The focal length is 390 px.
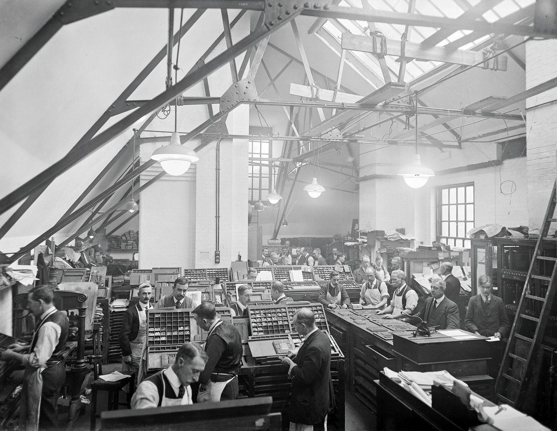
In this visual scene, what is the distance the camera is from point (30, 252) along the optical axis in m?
7.30

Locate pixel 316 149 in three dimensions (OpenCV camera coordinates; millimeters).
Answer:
(1328, -2291, 13727)

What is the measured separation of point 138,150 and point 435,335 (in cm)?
949

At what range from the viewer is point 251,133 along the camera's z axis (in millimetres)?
19984

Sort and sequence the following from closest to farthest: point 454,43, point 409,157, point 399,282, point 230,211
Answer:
point 454,43
point 399,282
point 230,211
point 409,157

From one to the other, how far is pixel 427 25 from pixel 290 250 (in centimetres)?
1510

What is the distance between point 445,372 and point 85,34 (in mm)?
4805

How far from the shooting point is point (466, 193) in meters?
12.8

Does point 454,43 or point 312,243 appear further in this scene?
point 312,243

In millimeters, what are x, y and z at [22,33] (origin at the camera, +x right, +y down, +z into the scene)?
(-2180, -1547, 3357)

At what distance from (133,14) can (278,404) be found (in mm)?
4982

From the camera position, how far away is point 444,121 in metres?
9.52

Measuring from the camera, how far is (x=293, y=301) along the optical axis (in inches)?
246

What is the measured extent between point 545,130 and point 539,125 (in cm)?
16

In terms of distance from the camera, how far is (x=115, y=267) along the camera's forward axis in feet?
44.0

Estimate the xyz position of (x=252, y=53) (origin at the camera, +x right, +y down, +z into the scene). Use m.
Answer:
(-0.83, -5.16, 12.59)

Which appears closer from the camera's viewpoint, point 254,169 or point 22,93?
point 22,93

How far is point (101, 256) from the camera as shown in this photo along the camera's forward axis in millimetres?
13992

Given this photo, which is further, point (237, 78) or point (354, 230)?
point (354, 230)

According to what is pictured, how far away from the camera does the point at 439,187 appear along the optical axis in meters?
14.1

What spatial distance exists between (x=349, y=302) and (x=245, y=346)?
365cm

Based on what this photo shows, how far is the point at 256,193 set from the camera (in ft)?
66.5

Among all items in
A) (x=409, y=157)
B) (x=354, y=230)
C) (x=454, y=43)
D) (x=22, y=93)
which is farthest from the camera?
(x=354, y=230)
